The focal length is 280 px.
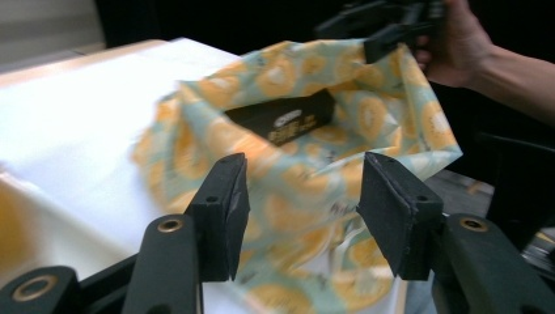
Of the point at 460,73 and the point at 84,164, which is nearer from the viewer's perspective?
the point at 84,164

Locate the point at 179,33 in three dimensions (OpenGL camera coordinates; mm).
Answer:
(-486, 622, -1421)

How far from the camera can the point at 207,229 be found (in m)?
0.071

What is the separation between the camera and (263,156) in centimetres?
15.5

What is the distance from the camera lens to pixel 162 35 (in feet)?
4.547

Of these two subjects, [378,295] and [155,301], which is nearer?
[155,301]

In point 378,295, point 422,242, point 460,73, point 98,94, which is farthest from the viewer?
point 98,94

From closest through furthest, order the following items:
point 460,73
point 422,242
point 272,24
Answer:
point 422,242 < point 460,73 < point 272,24

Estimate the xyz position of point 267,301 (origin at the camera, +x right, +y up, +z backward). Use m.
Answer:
(-0.006, -0.101, -0.196)

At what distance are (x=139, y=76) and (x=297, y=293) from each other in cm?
39.8

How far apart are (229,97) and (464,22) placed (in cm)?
26.0

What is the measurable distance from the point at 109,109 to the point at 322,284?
32.7cm

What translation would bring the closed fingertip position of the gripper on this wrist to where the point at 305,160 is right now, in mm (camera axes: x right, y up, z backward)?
(23, 2, -217)

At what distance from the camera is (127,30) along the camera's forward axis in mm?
1284

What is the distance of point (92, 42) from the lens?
158.5 cm

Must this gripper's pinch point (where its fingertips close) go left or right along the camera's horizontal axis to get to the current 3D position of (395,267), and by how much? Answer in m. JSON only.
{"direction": "right", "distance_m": 0.022}

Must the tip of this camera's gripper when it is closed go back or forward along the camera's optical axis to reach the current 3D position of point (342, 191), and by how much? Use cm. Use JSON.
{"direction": "forward", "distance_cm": 5.0}

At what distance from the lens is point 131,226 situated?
9.18 inches

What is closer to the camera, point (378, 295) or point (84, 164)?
point (378, 295)

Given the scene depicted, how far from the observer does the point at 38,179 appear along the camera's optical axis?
253 millimetres

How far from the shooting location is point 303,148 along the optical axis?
34.7cm

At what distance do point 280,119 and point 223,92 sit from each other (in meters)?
0.084

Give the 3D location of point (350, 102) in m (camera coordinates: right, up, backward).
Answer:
(0.086, 0.063, -0.329)

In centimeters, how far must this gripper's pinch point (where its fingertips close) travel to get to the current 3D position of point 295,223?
6.4

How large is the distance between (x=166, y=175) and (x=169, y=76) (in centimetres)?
30.2

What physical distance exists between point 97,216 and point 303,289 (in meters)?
0.177

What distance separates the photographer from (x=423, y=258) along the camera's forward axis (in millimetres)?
75
